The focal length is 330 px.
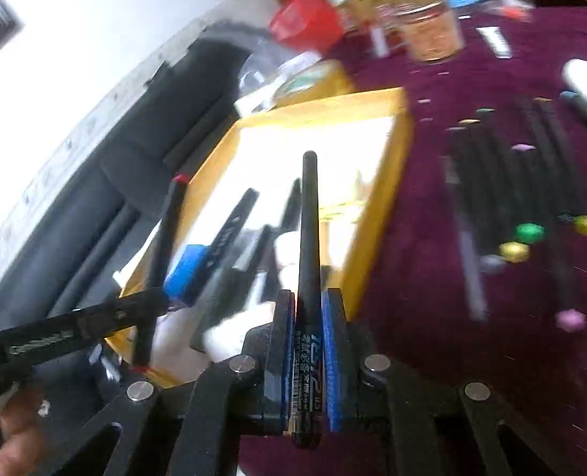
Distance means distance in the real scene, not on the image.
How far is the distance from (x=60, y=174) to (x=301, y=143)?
121.3 centimetres

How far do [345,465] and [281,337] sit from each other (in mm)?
128

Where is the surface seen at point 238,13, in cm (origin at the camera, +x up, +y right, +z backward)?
(120.5, -30.6, -146.2)

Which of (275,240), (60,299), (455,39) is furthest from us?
(60,299)

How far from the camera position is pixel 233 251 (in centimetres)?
31.3

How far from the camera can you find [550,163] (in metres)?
0.18

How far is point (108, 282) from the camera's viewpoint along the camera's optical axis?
1023 mm

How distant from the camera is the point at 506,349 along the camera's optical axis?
150mm

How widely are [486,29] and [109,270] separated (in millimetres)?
1231

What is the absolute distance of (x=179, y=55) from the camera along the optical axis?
132.9 cm

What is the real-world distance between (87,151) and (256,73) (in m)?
0.78

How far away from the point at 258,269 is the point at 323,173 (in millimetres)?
115

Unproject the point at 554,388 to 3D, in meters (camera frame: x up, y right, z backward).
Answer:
(-0.083, 0.136, -0.120)

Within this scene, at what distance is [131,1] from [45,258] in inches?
46.79

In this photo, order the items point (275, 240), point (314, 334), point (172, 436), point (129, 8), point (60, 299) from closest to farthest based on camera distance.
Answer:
point (172, 436)
point (314, 334)
point (275, 240)
point (60, 299)
point (129, 8)

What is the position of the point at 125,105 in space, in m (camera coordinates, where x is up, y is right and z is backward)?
(0.563, -0.740, -1.221)

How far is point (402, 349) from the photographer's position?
0.19 metres

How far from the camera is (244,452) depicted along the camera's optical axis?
0.20 m

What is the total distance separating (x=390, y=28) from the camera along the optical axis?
0.40m

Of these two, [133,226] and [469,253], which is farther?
[133,226]

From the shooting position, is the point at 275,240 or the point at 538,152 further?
the point at 275,240

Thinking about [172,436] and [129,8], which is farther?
[129,8]

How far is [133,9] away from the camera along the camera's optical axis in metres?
1.13
